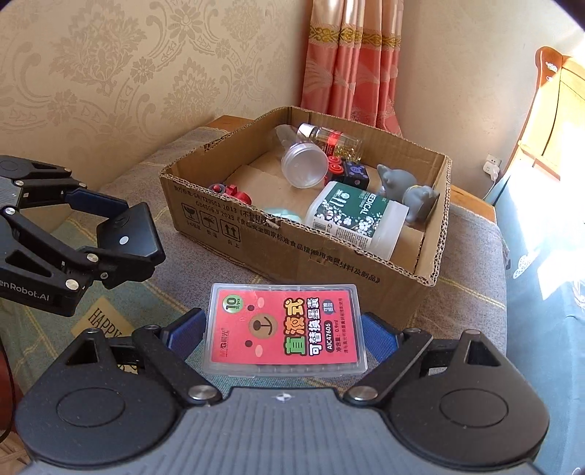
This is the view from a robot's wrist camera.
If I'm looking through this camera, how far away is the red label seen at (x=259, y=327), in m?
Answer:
0.130
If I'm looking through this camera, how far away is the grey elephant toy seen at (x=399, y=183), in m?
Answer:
0.282
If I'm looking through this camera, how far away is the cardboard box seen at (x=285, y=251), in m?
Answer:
0.210
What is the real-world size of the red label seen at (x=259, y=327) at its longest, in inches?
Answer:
2.8
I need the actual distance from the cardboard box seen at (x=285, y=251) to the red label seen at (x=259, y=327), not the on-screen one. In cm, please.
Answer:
8.9
